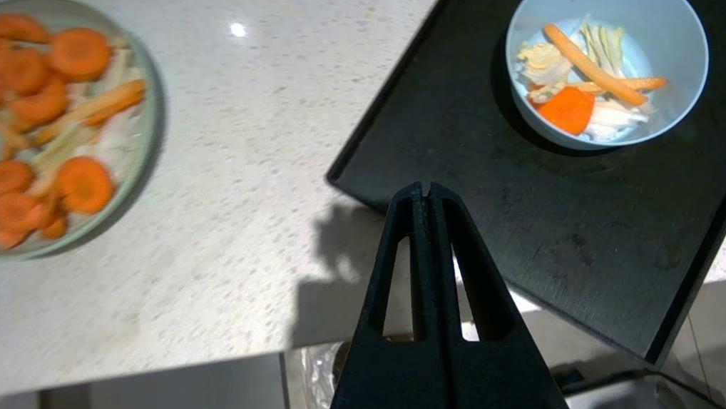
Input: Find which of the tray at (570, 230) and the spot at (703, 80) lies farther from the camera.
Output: The tray at (570, 230).
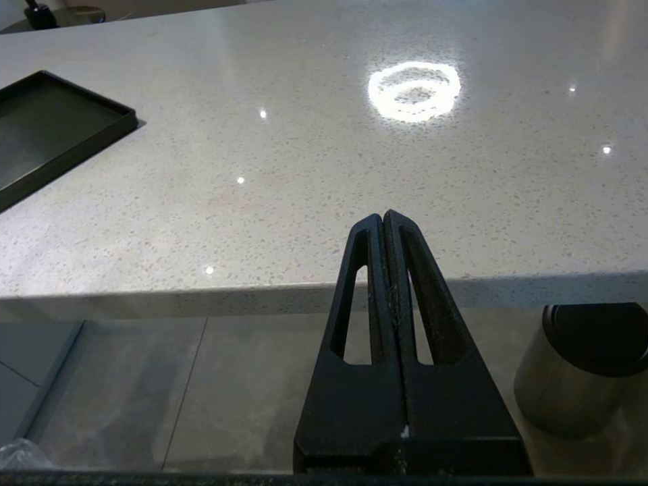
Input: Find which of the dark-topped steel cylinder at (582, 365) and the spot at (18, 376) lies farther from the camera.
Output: The spot at (18, 376).
